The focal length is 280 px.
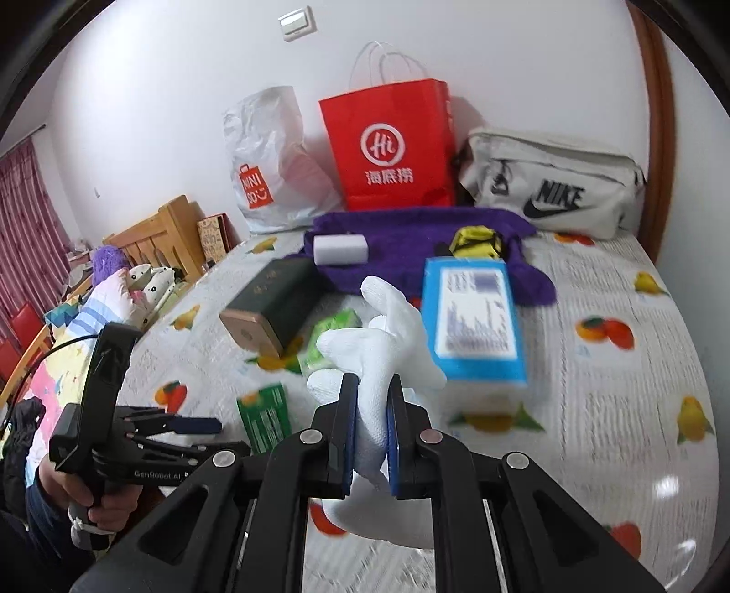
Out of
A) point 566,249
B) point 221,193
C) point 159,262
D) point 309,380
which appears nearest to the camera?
point 309,380

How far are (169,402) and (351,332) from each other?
1.019 ft

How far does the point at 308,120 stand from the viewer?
571 mm

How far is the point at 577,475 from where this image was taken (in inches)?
5.86

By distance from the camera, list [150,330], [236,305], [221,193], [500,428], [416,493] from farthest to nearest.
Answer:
1. [221,193]
2. [150,330]
3. [236,305]
4. [500,428]
5. [416,493]

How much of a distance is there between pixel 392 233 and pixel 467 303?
0.287m

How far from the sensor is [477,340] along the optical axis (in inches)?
8.27

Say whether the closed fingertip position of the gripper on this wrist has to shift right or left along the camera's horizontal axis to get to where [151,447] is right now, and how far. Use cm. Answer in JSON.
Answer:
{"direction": "left", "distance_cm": 16.3}

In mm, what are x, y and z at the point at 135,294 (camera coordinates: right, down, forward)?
(-1047, -71, 922)

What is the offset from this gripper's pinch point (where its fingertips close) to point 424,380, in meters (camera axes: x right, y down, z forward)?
(0.027, 0.000, 0.013)

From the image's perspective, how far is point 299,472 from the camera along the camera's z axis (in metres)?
0.061

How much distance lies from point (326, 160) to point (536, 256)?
0.539 m

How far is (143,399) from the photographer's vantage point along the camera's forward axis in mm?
292

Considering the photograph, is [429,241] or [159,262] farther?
[159,262]

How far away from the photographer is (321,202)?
1.869ft

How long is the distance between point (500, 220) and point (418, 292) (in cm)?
21.6

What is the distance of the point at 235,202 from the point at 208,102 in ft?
1.240

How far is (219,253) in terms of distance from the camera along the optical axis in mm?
932

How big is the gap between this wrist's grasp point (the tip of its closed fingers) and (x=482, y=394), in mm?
111

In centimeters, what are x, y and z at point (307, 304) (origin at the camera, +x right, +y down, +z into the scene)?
(-8.2, -0.7, 35.6)

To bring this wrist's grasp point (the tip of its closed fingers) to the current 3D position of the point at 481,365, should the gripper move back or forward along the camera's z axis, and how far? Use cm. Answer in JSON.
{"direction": "forward", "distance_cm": 6.4}

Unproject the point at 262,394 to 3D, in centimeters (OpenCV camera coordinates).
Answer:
(-11.4, 8.8, 27.0)

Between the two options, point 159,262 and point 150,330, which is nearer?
point 150,330

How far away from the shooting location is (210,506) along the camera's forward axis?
0.045 meters

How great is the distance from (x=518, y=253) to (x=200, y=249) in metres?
1.091

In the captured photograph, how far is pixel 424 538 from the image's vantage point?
0.095 metres

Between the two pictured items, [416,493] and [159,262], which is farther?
[159,262]
